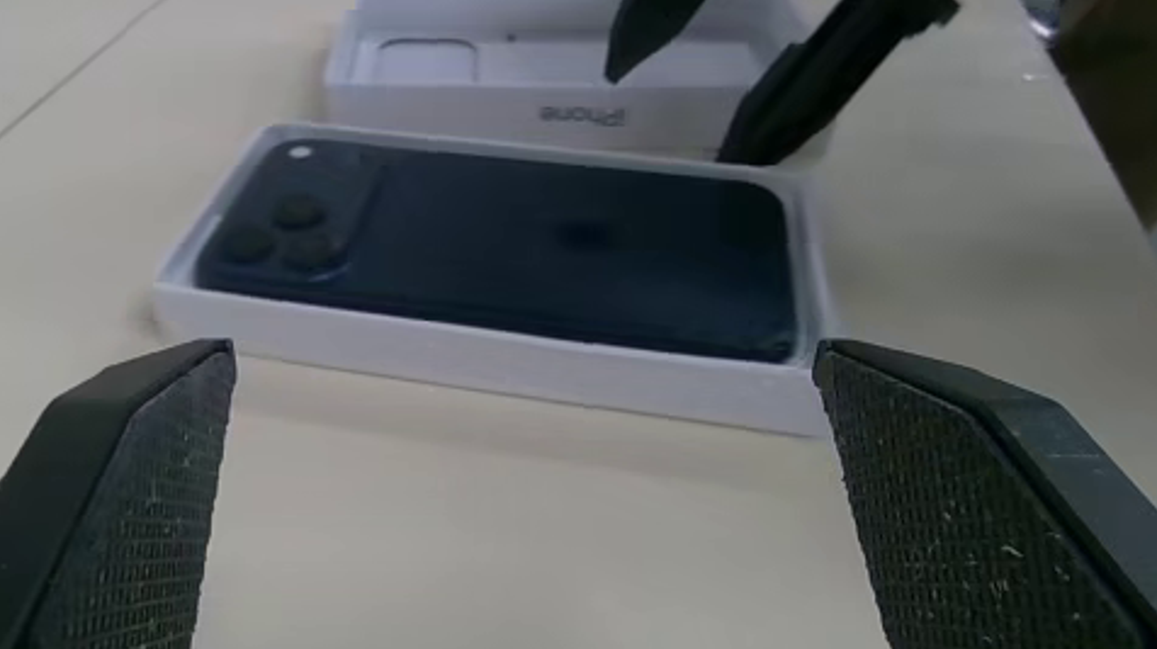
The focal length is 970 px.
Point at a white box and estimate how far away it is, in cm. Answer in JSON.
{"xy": [769, 397], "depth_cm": 22.5}
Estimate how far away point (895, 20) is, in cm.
27.2
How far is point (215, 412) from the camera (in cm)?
9.8
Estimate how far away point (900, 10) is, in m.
0.270
